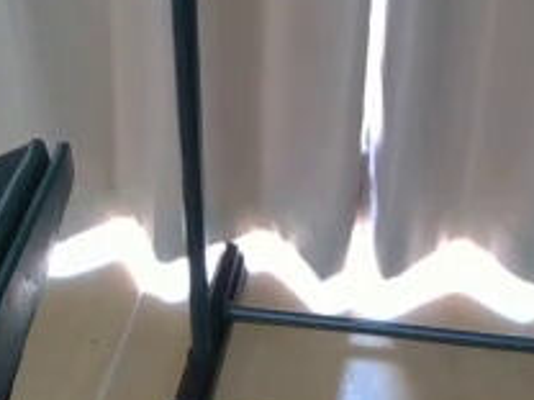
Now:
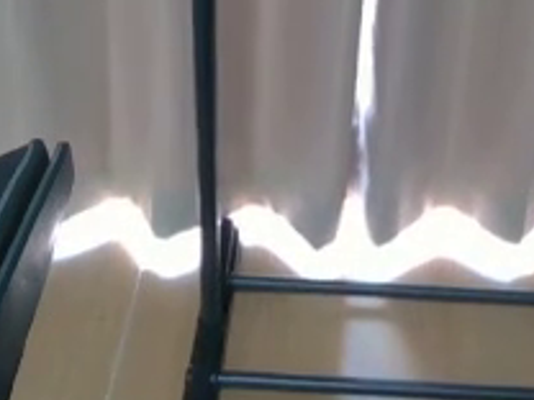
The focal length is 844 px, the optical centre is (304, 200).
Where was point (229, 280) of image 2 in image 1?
[225, 310]
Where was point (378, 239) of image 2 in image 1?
[388, 272]
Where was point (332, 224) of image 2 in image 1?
[340, 253]
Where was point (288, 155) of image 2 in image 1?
[295, 178]
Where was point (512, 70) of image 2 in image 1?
[532, 101]
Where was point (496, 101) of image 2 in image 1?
[515, 133]
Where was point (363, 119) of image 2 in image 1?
[372, 143]
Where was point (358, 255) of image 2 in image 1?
[366, 287]
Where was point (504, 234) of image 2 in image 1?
[523, 272]
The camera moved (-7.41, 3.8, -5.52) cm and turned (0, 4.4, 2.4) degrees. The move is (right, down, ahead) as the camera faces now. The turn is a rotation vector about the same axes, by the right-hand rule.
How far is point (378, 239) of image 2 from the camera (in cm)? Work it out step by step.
In image 1: (388, 272)
Lens distortion: small
With the camera's turn undone = (388, 272) rotated by (0, -4.4, -2.4) degrees = (326, 269)
Shift in x = 326 - 378 = -52 px
Pixels from centre = 326 - 304 = 22 px
Depth = (focal length * move right - pixels from centre * move ahead) / shift = (844 * (-7.41) - 22 * (-5.52)) / (-52) = (-6254.04 - (-121.44)) / (-52) = -6132.6 / (-52) = 117.9 cm
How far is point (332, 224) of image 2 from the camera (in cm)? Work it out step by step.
In image 1: (340, 253)
Lens distortion: small
With the camera's turn undone = (340, 253) rotated by (0, -4.4, -2.4) degrees = (277, 253)
Shift in x = 277 - 332 = -55 px
Pixels from centre = 277 - 304 = -27 px
Depth = (focal length * move right - pixels from centre * move ahead) / shift = (844 * (-7.41) - (-27) * (-5.52)) / (-55) = (-6254.04 - 149.04) / (-55) = -6403.08 / (-55) = 116.4 cm
